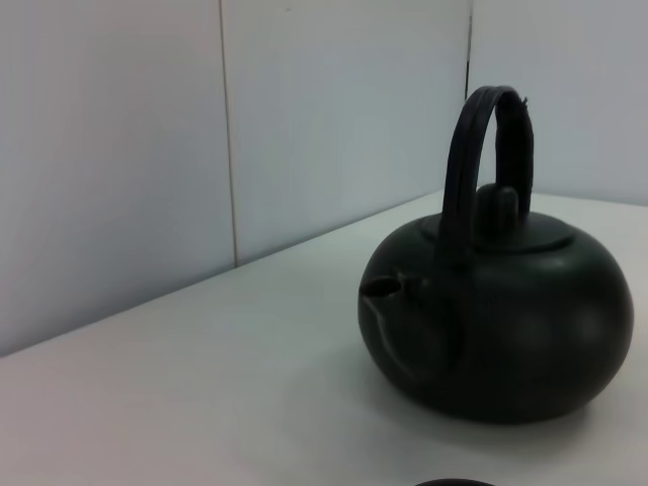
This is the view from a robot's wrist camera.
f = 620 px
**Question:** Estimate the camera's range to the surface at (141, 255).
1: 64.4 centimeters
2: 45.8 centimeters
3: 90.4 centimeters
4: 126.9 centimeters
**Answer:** 2: 45.8 centimeters

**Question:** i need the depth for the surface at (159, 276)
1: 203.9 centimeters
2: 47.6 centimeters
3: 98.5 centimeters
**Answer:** 2: 47.6 centimeters

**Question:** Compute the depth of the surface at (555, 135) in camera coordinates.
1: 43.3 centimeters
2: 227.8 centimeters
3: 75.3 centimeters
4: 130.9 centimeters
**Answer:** 3: 75.3 centimeters

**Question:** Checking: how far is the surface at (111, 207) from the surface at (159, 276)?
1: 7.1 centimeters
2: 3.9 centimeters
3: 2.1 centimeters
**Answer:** 1: 7.1 centimeters

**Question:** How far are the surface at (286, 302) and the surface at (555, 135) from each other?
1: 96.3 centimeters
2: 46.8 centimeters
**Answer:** 2: 46.8 centimeters

